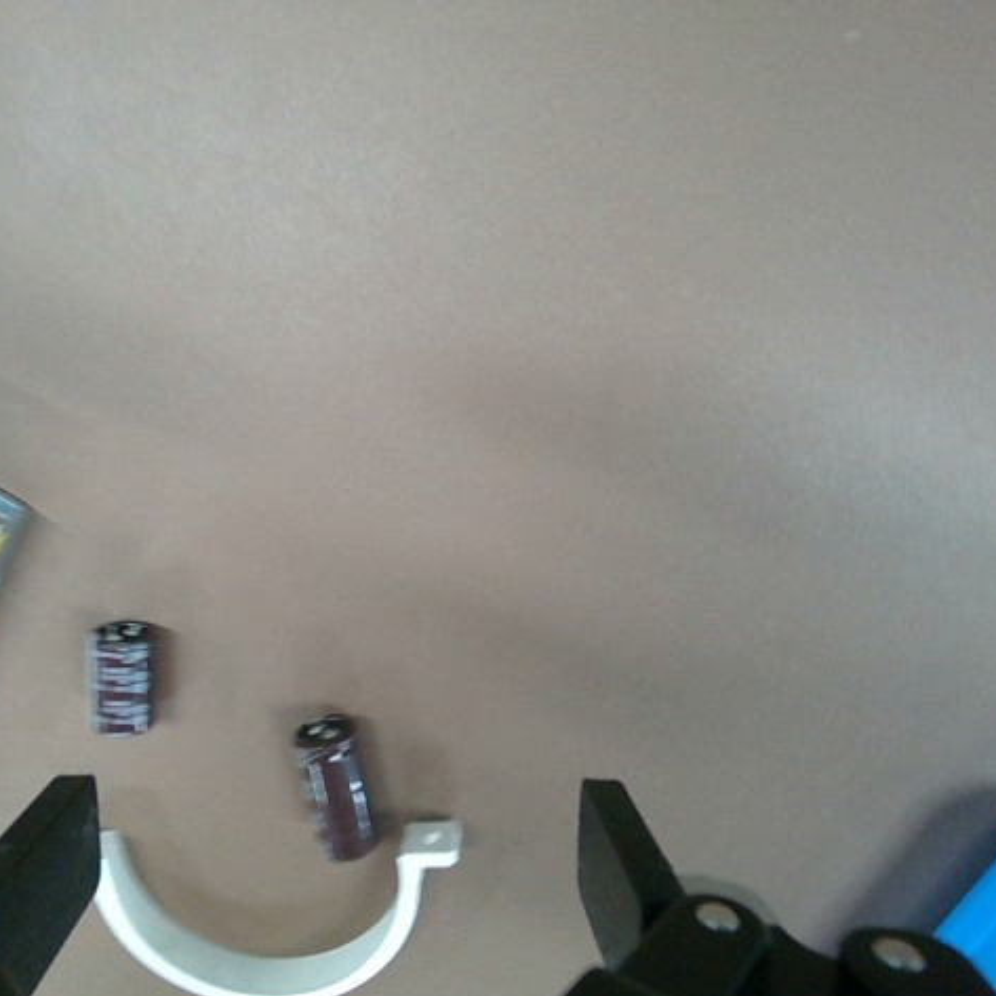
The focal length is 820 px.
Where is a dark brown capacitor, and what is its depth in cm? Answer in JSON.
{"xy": [342, 790], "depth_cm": 37.2}
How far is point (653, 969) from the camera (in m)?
0.092
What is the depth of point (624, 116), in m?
0.311
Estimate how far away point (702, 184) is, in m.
0.314
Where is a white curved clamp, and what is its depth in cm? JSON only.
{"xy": [268, 980], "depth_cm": 41.5}
